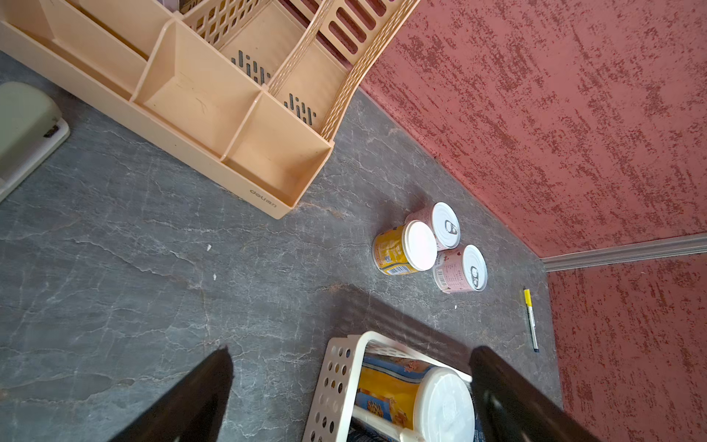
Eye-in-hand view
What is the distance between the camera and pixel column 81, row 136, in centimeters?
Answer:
22.3 centimeters, roughly.
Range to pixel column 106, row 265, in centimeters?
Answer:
I'd say 21.1 centimeters.
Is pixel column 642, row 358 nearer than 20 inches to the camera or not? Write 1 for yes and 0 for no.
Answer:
0
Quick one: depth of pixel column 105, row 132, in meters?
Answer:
0.234 meters from the camera.
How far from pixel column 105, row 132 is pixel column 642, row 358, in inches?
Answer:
roughly 42.6 inches
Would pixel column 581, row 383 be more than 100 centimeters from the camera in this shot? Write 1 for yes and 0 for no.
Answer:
0
